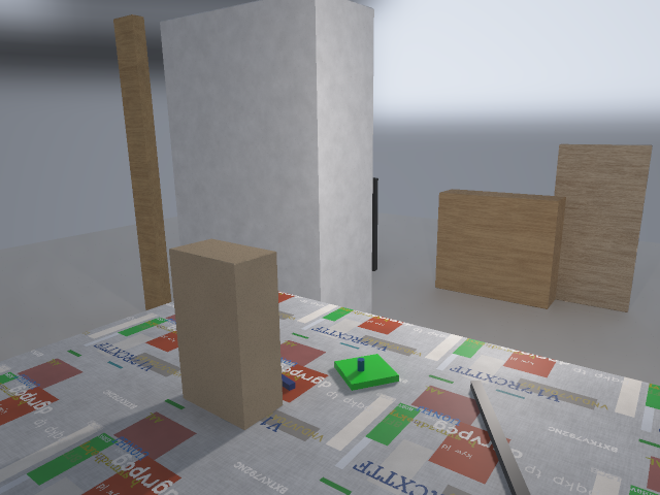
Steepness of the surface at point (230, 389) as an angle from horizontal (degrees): 90 deg
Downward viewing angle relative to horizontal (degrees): 14 deg
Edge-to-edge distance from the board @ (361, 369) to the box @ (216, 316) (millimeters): 84mm
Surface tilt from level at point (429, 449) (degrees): 0 deg
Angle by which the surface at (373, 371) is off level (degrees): 0 deg
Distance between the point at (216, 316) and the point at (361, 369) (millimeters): 205mm
